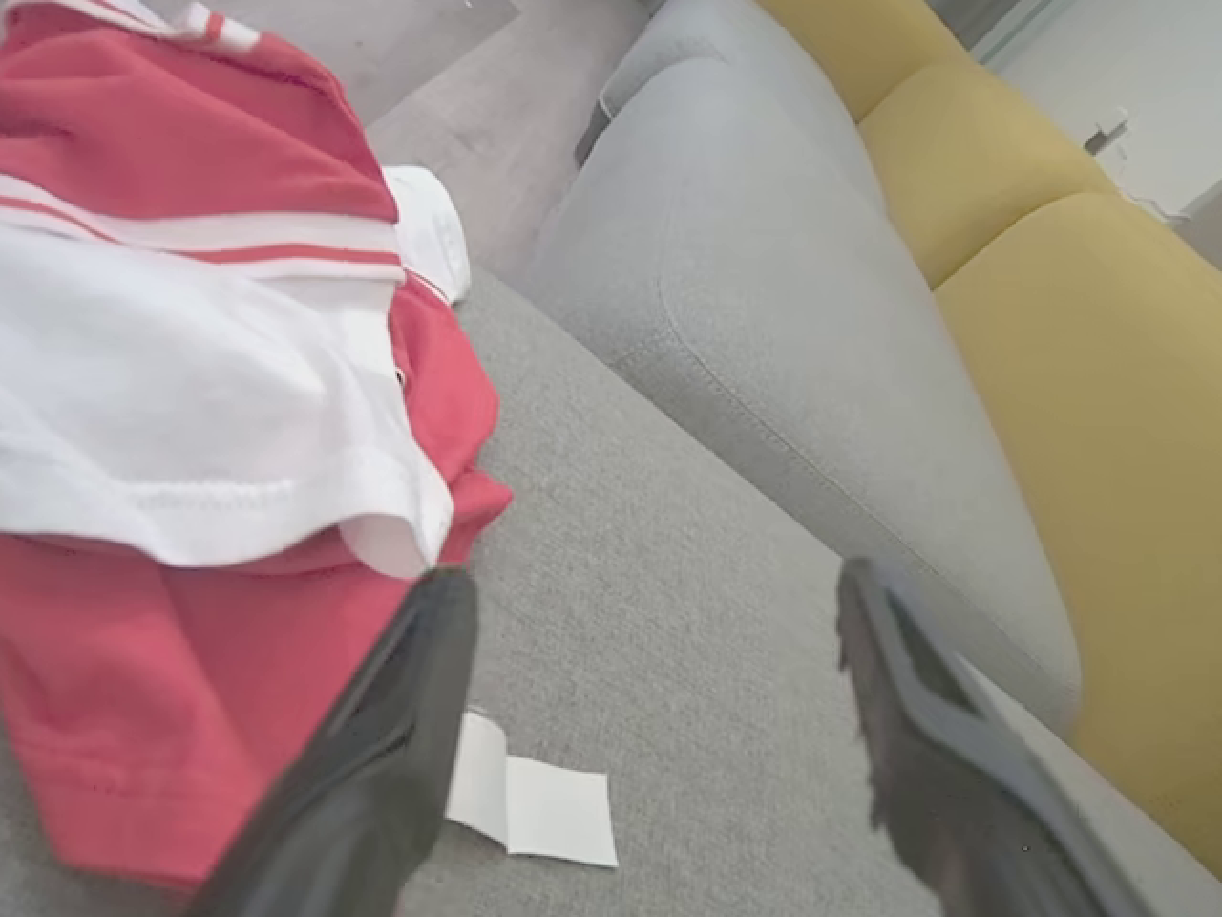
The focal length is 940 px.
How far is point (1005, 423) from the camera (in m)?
1.275
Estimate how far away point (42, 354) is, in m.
0.163
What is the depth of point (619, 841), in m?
0.246
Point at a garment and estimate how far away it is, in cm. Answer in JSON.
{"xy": [58, 300], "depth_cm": 16.6}
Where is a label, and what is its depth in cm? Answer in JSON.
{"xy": [531, 803], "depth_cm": 23.3}
